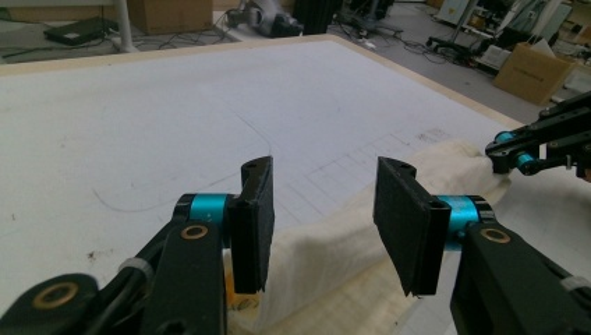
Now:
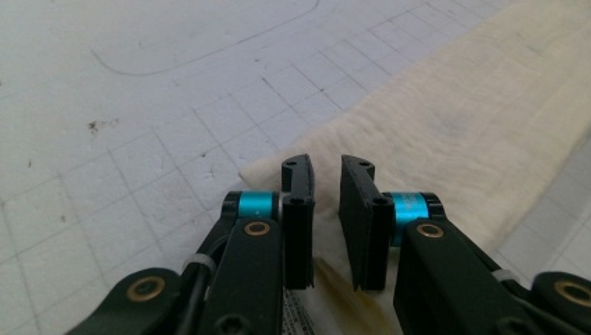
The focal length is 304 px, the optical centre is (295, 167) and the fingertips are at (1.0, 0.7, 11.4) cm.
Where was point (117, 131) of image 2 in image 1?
[112, 260]
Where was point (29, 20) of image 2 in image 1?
[43, 162]
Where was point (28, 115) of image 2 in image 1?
[36, 246]
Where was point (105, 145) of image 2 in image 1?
[101, 272]
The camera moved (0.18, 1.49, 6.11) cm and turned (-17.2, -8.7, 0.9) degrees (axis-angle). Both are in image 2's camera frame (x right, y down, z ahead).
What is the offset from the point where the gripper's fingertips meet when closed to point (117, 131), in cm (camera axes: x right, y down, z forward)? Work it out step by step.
In image 1: (112, 260)
Lens distortion: small
Without the rotation = (112, 260) rotated by (17.2, 8.7, -0.9) degrees = (177, 165)
Parallax in x = 177 − 117 = 60 px
Pixels from centre = 177 − 295 = -118 px
Depth = (focal length × move right − pixels from centre × move ahead) ÷ parallax = (304 × 0.18 − (-118) × 6.11) ÷ 60 = (54.72 − (-720.98)) ÷ 60 = 775.7 ÷ 60 = 12.9 cm
Right of the camera = (x − centre x) × depth ÷ focal length = (117 − 295) × 12.9 ÷ 304 = -7.6 cm
Down from the camera = (y − centre y) × depth ÷ focal length = (131 − 167) × 12.9 ÷ 304 = -1.5 cm
From the fingertips = (right, down, depth) − fingertips = (-7.6, -1.5, 12.9) − (1.0, 0.7, 11.4) = (-8.6, -2.2, 1.5) cm
Would the fingertips close on that exact spot? no
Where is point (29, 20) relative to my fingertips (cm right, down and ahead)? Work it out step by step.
In image 1: (43, 162)
Lens distortion: small
Without the rotation = (43, 162) rotated by (17.2, 8.7, -0.9) degrees = (103, 76)
Parallax in x = 103 − 29 = 74 px
Pixels from centre = 103 − 295 = -192 px
Depth = (focal length × move right − pixels from centre × move ahead) ÷ parallax = (304 × 0.18 − (-192) × 6.11) ÷ 74 = (54.72 − (-1173.12)) ÷ 74 = 1227.84 ÷ 74 = 16.6 cm
Right of the camera ≈ -14.7 cm
Down from the camera ≈ -8.1 cm
From the fingertips = (right, down, depth) − fingertips = (-14.7, -8.1, 16.6) − (1.0, 0.7, 11.4) = (-15.7, -8.8, 5.2) cm
Would the fingertips close on that exact spot? no
